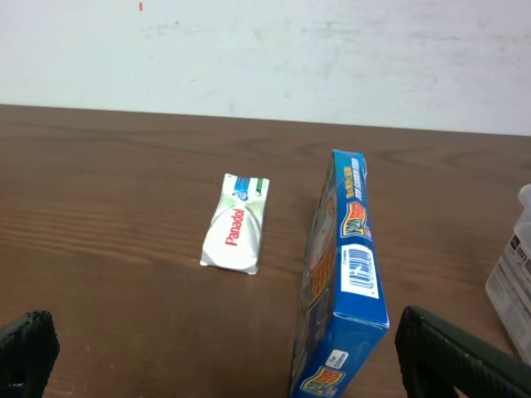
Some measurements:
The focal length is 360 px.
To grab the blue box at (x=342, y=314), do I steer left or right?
Right.
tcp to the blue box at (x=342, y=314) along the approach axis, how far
About 0.05 metres.
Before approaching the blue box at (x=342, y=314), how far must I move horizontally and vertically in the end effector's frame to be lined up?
Right 0.06 metres, down 0.05 metres.
